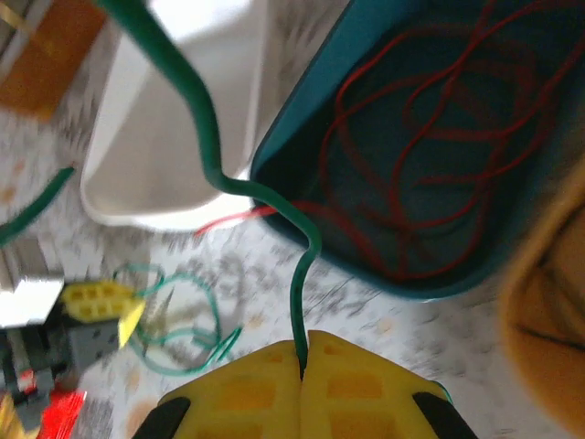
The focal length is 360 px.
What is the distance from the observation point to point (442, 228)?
0.247m

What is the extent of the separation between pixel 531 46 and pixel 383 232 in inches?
6.87

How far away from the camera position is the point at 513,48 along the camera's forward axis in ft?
0.870

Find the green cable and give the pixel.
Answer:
[294,303]

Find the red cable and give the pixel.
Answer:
(263, 210)

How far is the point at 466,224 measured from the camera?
24.2cm

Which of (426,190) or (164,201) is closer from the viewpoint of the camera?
(426,190)

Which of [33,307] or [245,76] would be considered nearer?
[33,307]

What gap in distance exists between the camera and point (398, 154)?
0.909 ft

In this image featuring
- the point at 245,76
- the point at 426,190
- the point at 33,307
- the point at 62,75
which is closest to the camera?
the point at 33,307

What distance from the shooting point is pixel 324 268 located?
27.1 cm

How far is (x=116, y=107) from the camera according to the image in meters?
0.338

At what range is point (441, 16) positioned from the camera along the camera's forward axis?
28.7 centimetres

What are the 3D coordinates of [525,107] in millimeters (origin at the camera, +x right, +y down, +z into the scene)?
(165, -80, 253)

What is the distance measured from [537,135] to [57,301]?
358mm

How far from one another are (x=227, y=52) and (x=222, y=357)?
0.306 meters

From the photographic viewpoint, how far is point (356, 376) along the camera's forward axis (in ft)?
0.232

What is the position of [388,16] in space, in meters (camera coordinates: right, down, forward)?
(0.077, -0.165, 0.289)

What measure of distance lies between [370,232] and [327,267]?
0.041m
